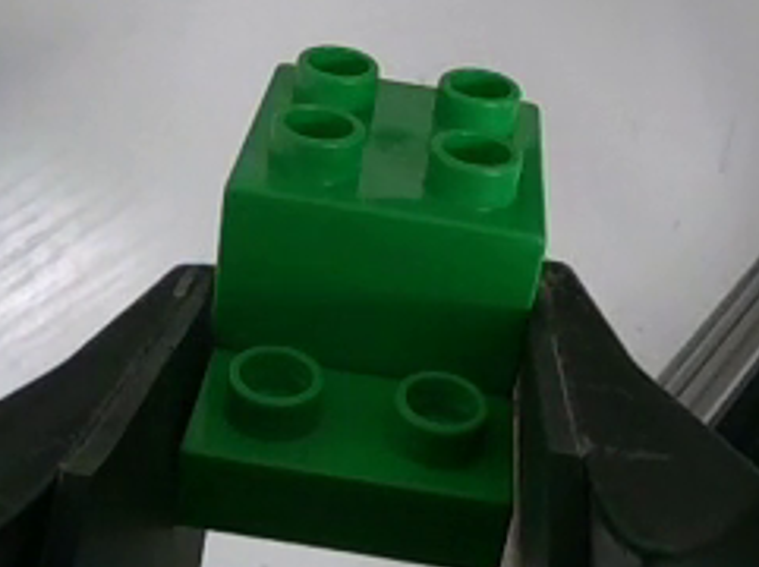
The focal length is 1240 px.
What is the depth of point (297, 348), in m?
0.127
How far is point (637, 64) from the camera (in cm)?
51.4
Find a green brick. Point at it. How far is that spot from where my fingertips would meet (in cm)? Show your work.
Where the fingertips would meet: pixel (324, 298), depth ≈ 14.9 cm
Green brick: pixel (307, 455), depth ≈ 11.6 cm
Forward = object depth - fingertip depth = 11.6 - 14.9 = -3.3 cm
Right of the fingertips ≈ 0.0 cm
Down from the fingertips ≈ 1.1 cm
Total distance = √(forward² + right² + down²) = √((-3.3)² + 0.0² + 1.1²) = 3.5 cm
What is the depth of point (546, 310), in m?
0.124
